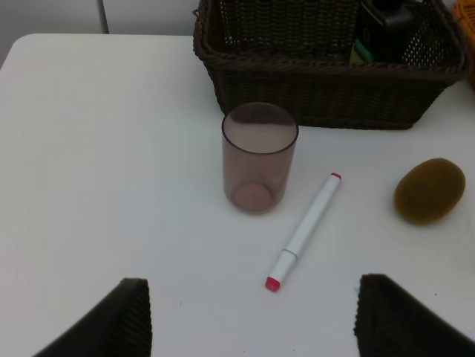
Input: If a cover slid in from the right edge of the image, would the brown kiwi be hidden after or before the mauve cup?
Output: before
Input: For a viewer looking at a mirror reflection of this photo, which item sits on the right-hand side, the brown kiwi or the mauve cup?
Output: the mauve cup
